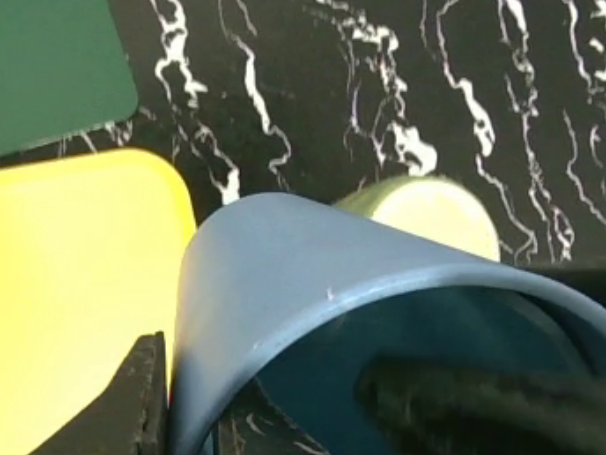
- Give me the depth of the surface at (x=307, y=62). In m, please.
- 0.446 m
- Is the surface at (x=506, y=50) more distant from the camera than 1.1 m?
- no
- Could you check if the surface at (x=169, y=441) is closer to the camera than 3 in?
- no
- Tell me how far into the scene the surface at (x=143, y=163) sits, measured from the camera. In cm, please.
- 39.5 cm
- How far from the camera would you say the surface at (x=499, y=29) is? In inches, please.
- 19.5 in
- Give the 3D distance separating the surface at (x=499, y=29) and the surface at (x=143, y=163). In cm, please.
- 26.4 cm
